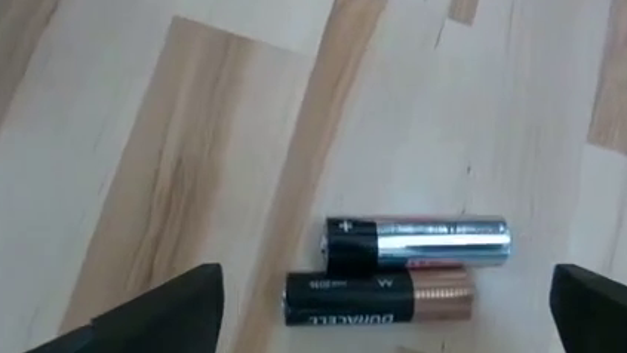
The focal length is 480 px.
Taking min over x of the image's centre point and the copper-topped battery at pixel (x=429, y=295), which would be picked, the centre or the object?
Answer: The centre.
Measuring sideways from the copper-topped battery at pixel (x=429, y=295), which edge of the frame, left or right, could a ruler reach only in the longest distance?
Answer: Left.
